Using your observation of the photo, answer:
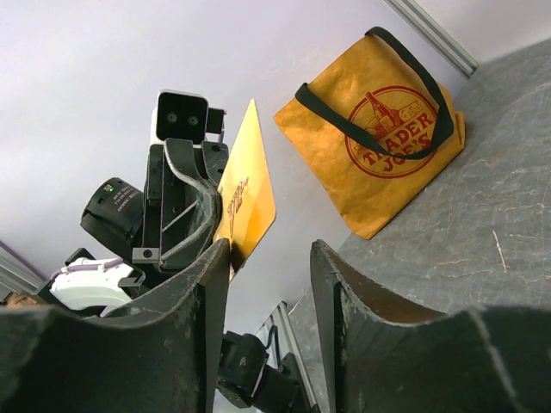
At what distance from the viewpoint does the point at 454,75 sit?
0.80m

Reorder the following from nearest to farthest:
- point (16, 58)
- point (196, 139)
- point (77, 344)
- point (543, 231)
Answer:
point (77, 344) → point (196, 139) → point (543, 231) → point (16, 58)

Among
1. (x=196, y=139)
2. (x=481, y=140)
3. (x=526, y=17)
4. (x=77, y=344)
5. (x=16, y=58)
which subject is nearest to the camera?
(x=77, y=344)

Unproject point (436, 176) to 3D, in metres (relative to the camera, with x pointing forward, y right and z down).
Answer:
(0.602, 0.291, -0.055)

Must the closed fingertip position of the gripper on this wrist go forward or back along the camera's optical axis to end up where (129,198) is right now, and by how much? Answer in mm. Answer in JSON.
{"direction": "forward", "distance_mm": 165}

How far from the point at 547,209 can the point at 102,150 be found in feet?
2.56

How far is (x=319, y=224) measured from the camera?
32.21 inches

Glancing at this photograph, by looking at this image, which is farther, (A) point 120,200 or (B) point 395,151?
(B) point 395,151

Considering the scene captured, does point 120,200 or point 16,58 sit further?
point 16,58

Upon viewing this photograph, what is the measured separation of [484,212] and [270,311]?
1.814 ft

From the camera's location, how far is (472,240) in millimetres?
432

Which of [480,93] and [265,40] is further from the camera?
[265,40]

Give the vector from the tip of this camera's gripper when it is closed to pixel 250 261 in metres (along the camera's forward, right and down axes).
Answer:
(0.666, -0.056, 0.113)

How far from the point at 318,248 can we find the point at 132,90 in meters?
0.73

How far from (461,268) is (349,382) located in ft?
1.35

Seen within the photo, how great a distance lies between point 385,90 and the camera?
0.56 meters

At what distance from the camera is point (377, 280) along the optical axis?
0.56 m

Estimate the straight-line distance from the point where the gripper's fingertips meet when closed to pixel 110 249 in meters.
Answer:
0.24

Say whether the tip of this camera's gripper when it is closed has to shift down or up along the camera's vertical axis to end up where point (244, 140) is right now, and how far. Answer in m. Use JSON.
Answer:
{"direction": "up", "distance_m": 0.046}

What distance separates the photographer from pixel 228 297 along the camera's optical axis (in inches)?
32.44

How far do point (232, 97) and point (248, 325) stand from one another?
551 mm

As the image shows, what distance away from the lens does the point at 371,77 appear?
0.55 m

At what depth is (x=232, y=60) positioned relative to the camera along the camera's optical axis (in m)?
0.74

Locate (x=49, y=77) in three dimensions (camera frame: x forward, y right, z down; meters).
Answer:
(0.701, -0.472, -0.275)

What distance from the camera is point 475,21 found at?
0.68 m

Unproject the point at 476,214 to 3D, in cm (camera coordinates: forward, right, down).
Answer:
(45.5, 27.5, 0.9)

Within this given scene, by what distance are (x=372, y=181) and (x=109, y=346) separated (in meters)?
0.62
